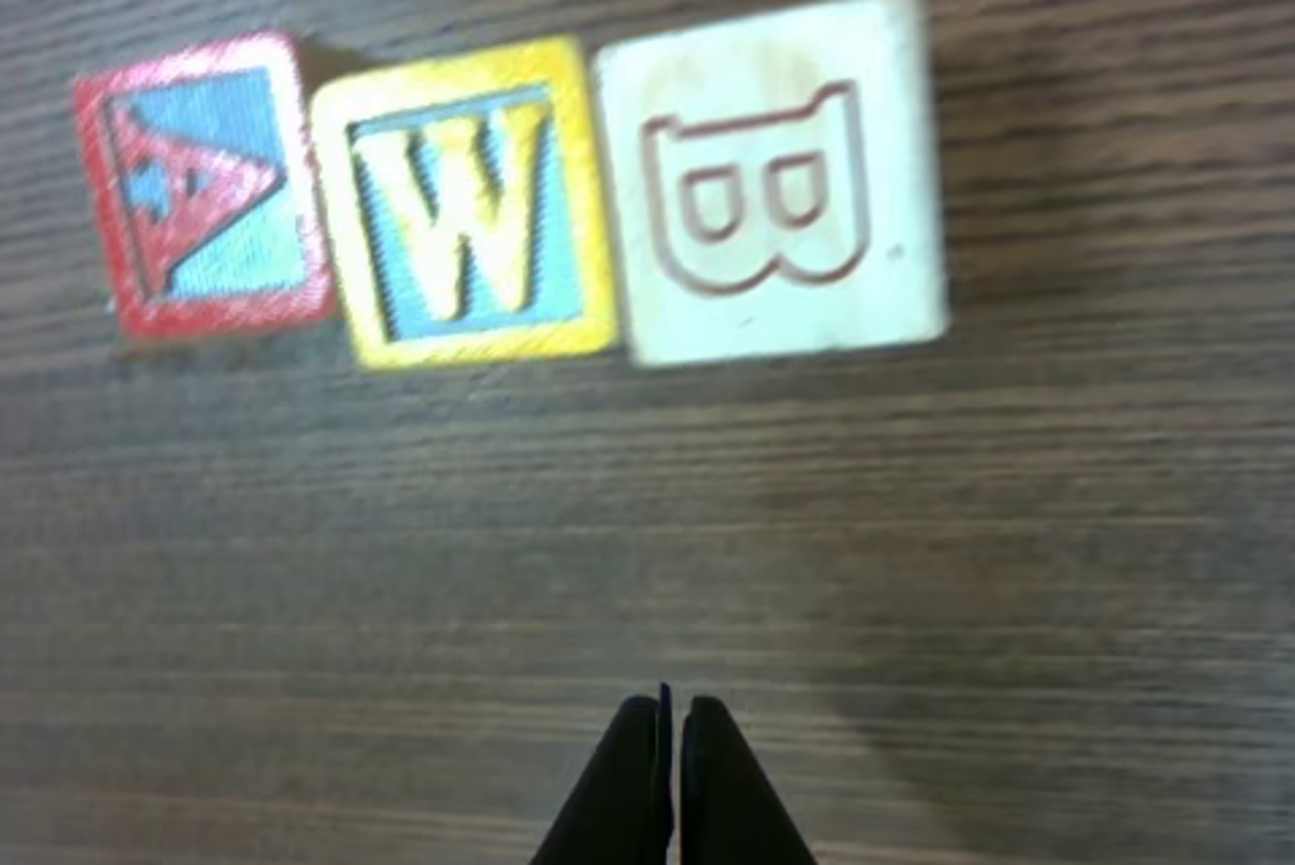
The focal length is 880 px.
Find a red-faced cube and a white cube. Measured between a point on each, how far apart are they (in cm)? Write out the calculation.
Red-faced cube: pixel (190, 123), depth ≈ 9.3 cm
White cube: pixel (770, 128), depth ≈ 7.7 cm
Gap across the image ≈ 6.0 cm
Depth gap = 9.3 − 7.7 = 1.6 cm
Total distance = √(gap across the image² + depth gap²) = √(6.0² + 1.6²) = 6.2 cm
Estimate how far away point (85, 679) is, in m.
0.156
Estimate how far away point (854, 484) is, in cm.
11.3
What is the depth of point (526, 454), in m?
0.124
